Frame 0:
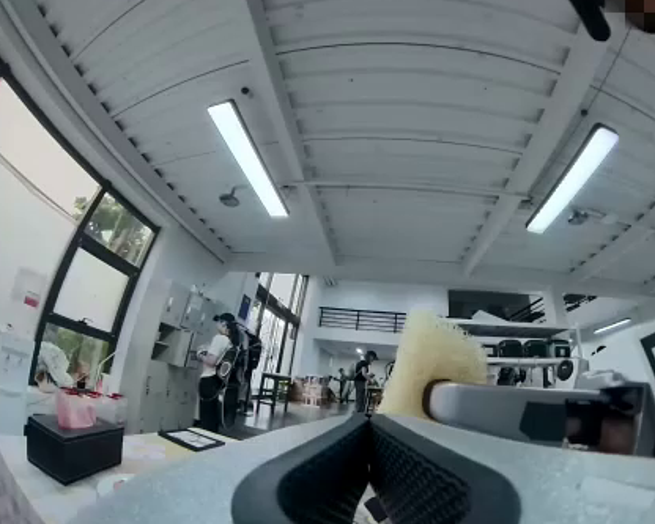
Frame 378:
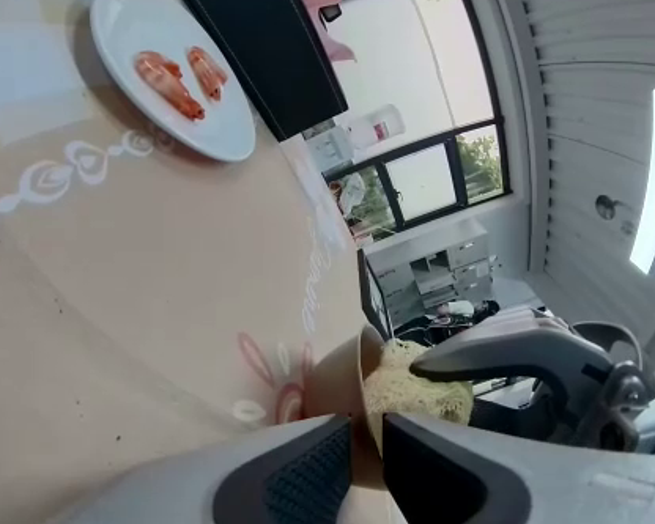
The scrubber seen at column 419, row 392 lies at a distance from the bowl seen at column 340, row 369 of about 0.05 metres.
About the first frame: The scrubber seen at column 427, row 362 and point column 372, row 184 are 2.34 metres apart.
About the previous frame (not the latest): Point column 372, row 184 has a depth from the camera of 2.29 metres.
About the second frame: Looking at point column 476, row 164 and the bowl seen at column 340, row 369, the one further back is point column 476, row 164.
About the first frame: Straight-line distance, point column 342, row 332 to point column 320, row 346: 0.61 metres.
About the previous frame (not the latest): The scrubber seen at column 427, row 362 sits 0.12 metres from the camera.
